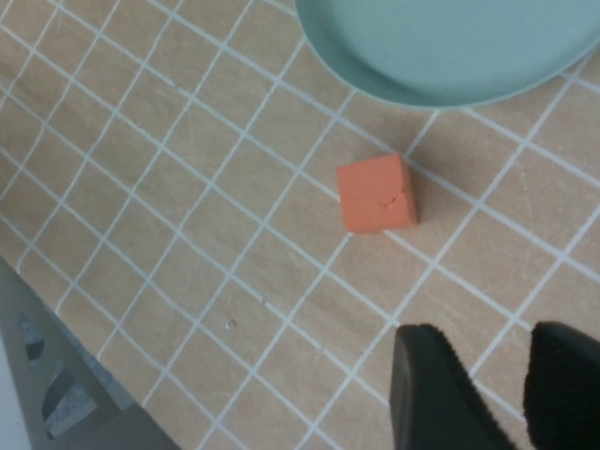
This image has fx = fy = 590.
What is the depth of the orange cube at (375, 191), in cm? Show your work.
Real span ≈ 3.9 cm
Edge pixels: (370, 158), (382, 231)
Span in pixels = √((382 - 370)² + (231 - 158)²) = 74 px
Depth = focal length · real span / span in pixels = 590 · 3.9 / 74 = 31.1 cm
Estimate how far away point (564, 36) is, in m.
0.305
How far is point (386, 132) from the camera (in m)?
0.341
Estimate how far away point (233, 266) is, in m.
0.373
